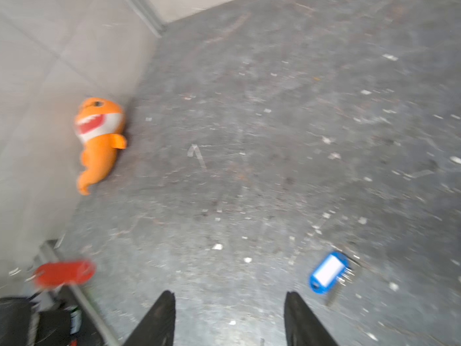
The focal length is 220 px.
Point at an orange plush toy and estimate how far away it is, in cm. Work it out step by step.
Pixel: (100, 120)
Opposite edges: (83, 146), (126, 144)
Apparent size = √((126 - 83)² + (146 - 144)²) = 43 px
Physical size ≈ 10.4 cm
Depth = focal length · physical size / apparent size = 220 · 10.4 / 43 = 53.2 cm
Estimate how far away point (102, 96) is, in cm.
68.6
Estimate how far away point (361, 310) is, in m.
0.216
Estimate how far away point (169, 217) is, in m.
0.400
